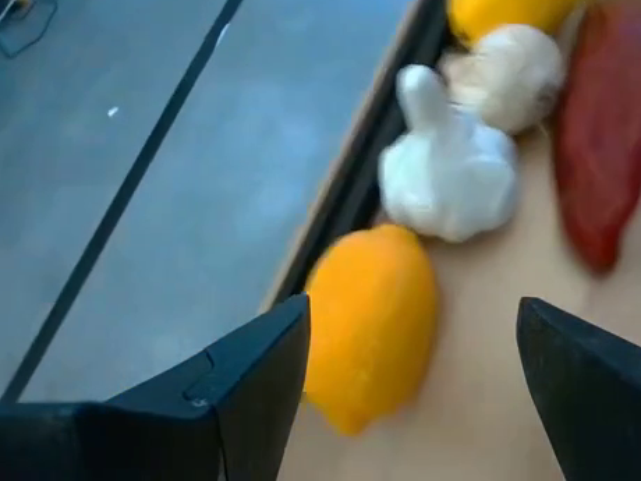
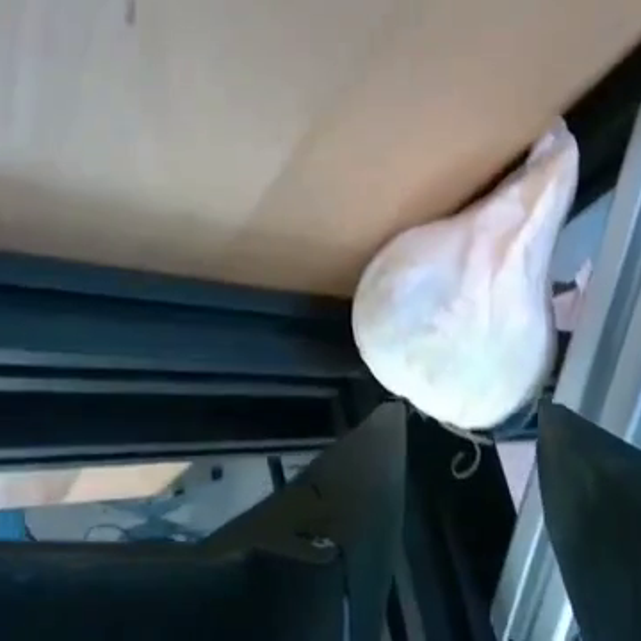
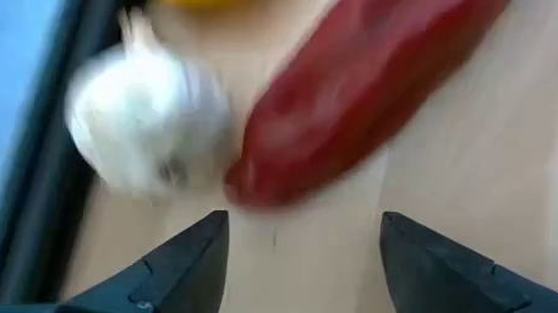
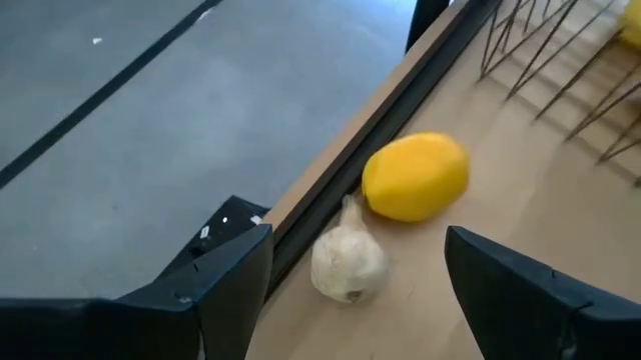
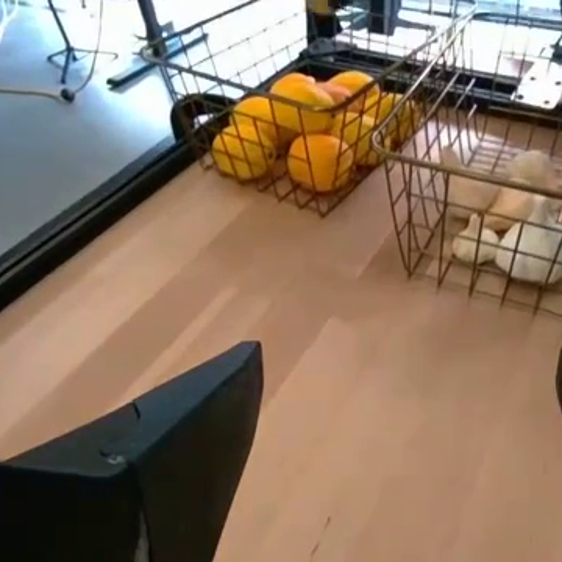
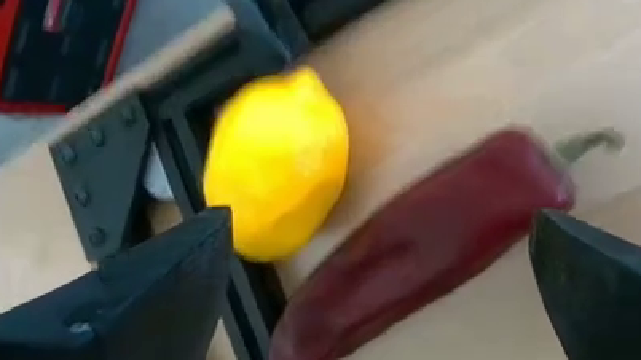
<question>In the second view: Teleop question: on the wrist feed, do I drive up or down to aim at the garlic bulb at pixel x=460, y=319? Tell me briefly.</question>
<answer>In the picture, up.</answer>
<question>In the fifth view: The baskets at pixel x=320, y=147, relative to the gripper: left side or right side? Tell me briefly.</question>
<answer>It's left for the baskets at pixel x=320, y=147.</answer>
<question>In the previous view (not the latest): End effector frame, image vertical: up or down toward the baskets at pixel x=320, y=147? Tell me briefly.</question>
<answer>Up, in the image.</answer>
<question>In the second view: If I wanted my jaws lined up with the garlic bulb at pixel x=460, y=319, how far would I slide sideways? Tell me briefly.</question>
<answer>Around 0.3 centimetres to the right.</answer>
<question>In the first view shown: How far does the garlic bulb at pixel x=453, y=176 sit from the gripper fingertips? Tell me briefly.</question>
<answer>Looks like 7.4 centimetres.</answer>
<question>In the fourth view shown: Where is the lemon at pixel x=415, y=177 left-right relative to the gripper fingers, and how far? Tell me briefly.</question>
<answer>It comes to 4.2 centimetres to the right.</answer>
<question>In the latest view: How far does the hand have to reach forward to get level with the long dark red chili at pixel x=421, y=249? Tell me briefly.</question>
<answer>4.1 centimetres more.</answer>
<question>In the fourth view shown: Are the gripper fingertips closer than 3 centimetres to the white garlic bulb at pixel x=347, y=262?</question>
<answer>no</answer>
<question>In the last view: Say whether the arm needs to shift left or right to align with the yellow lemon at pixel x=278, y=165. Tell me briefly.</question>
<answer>Left, no doubt.</answer>
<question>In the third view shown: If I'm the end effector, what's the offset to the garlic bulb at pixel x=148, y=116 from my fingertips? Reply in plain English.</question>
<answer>4.4 centimetres to the left, 2.9 centimetres up and 0.8 centimetres forward from the fingertips.</answer>
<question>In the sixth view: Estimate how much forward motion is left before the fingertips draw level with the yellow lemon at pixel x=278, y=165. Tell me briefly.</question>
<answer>I'd say 5.6 centimetres.</answer>
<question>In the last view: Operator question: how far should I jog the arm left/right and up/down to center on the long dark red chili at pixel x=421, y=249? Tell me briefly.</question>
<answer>Move 1.5 centimetres to the right and 2.9 centimetres down.</answer>
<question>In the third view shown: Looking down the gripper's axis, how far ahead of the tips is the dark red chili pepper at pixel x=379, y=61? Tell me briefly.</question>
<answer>1.0 centimetres ahead.</answer>
